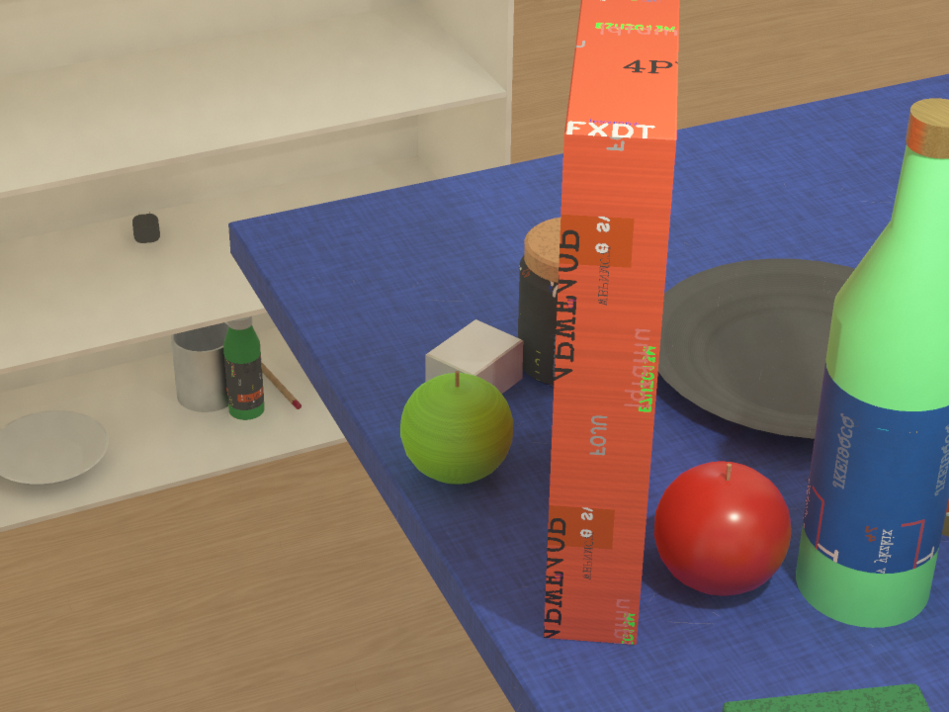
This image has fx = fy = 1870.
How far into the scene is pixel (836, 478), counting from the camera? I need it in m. about 1.0 m
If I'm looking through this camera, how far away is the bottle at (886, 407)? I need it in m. about 1.0 m
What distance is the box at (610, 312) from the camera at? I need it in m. about 0.9 m
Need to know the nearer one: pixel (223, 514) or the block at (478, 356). the block at (478, 356)
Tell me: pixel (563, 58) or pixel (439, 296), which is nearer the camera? pixel (439, 296)
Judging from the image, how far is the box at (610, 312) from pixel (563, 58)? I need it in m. about 2.3 m
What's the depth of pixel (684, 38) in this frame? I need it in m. about 3.2 m
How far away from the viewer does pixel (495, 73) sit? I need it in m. about 2.1 m
